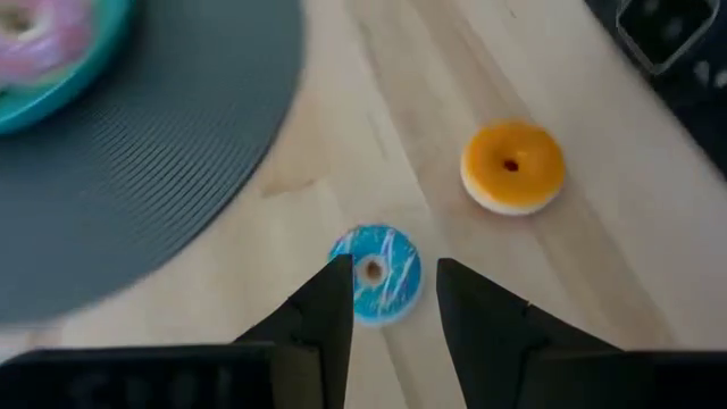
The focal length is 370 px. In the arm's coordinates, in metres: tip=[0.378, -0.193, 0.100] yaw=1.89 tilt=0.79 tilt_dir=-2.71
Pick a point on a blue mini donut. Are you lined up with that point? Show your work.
Blue mini donut: pixel (375, 273)
Going straight down, the gripper lands at: (406, 322)
Offset right in the image ≈ -0.015 m
Offset up in the image ≈ 0.023 m
Image right, in the arm's axes = (cos(yaw), sin(yaw)) = (cos(1.89), sin(1.89)) = (-0.314, 0.949)
Image up, in the arm's axes = (-sin(yaw), cos(yaw)) = (-0.949, -0.314)
Move = offset right * image right + offset up * image up = -0.015 * (-0.314, 0.949) + 0.023 * (-0.949, -0.314) = (-0.017, -0.021) m
Goal = tip + move = (0.378, -0.193) + (-0.017, -0.021) = (0.361, -0.214) m
Length of the move = sqrt((-0.017)^2 + (-0.021)^2) = 0.027 m
Lined up (within 0.02 m)? 0.027 >= 0.02, so no
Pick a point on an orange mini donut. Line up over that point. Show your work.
Orange mini donut: pixel (514, 169)
Going straight down, the gripper lands at: (406, 322)
Offset right in the image ≈ 0.065 m
Offset up in the image ≈ 0.080 m
Image right, in the arm's axes = (cos(yaw), sin(yaw)) = (cos(1.89), sin(1.89)) = (-0.314, 0.949)
Image up, in the arm's axes = (-sin(yaw), cos(yaw)) = (-0.949, -0.314)
Move = offset right * image right + offset up * image up = 0.065 * (-0.314, 0.949) + 0.080 * (-0.949, -0.314) = (-0.096, 0.037) m
Goal = tip + move = (0.378, -0.193) + (-0.096, 0.037) = (0.282, -0.156) m
Length of the move = sqrt((-0.096)^2 + 0.037^2) = 0.103 m
Lined up already (within 0.02 m)? 0.103 >= 0.02, so no
